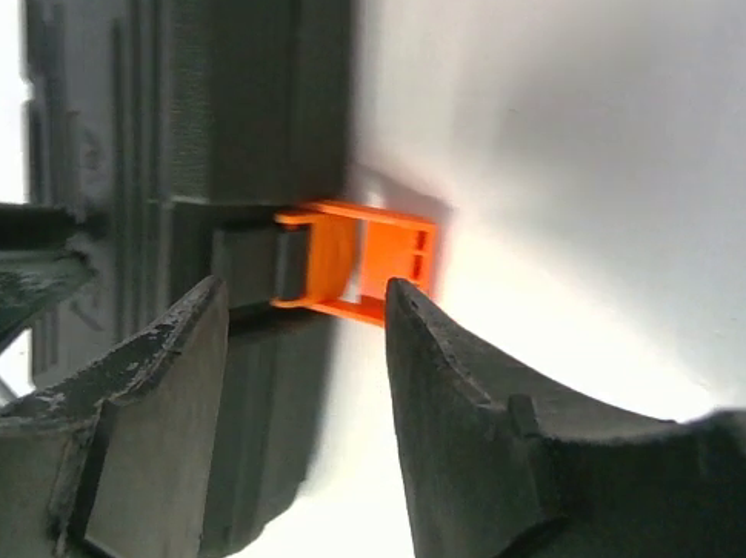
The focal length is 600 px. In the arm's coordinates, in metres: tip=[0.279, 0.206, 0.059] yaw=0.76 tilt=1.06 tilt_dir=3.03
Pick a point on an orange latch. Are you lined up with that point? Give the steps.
Orange latch: at (396, 242)
Going straight down, the gripper lands at: (414, 261)
Error right in the image ≈ -0.006 m
Error up in the image ≈ 0.005 m
Image right, in the arm's axes = (cos(yaw), sin(yaw)) = (cos(0.76), sin(0.76)) = (0.725, 0.689)
Image up, in the arm's axes = (-sin(yaw), cos(yaw)) = (-0.689, 0.725)
Move = error right × image right + error up × image up = -0.006 × (0.725, 0.689) + 0.005 × (-0.689, 0.725) = (-0.008, -0.001) m
New position = tip + move = (0.279, 0.206) + (-0.008, -0.001) = (0.271, 0.205) m
Distance to move = √((-0.008)² + (-0.001)²) = 0.008 m
Lined up (within 0.02 m)? 0.008 < 0.02, so yes
